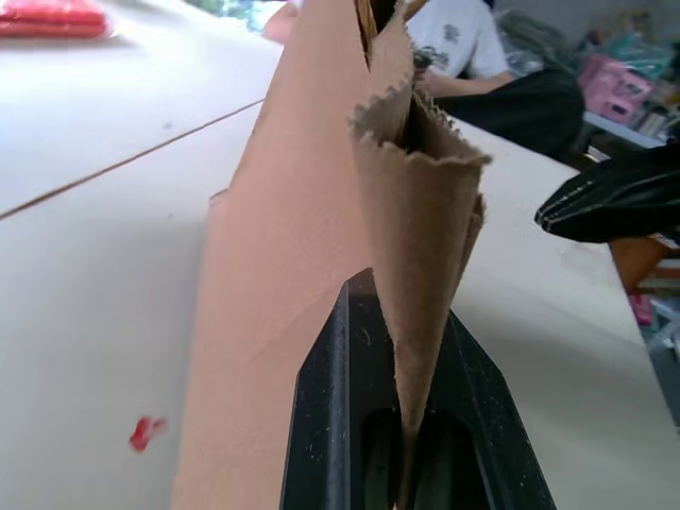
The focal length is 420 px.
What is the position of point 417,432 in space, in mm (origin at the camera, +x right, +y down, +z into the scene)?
(11, 25, 60)

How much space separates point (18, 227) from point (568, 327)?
0.34 m

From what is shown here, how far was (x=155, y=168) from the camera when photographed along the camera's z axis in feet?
0.94

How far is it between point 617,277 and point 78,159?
0.45m

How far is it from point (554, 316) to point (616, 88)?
4.134 feet

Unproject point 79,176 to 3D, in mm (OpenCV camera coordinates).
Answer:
(-158, -49, 252)

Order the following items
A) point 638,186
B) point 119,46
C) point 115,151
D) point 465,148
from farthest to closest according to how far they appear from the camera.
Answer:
1. point 119,46
2. point 115,151
3. point 638,186
4. point 465,148

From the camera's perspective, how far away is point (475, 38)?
3.472 ft

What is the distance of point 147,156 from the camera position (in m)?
0.29

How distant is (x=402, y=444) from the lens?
6.0cm

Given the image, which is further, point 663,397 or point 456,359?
point 663,397

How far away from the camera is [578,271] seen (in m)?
0.38

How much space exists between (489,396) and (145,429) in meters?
0.14

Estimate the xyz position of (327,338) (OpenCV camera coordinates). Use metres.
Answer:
(-0.002, 0.013, 0.067)

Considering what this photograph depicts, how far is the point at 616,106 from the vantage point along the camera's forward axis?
125.3 cm

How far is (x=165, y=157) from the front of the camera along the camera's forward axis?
29.8 centimetres

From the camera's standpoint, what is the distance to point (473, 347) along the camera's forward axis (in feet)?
0.23

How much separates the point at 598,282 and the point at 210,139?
0.36 m

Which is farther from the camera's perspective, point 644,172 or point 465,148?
point 644,172

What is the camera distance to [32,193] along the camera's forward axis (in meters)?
0.23

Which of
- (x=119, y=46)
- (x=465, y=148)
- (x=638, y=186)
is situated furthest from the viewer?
(x=119, y=46)

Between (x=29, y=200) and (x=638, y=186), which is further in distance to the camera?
(x=29, y=200)
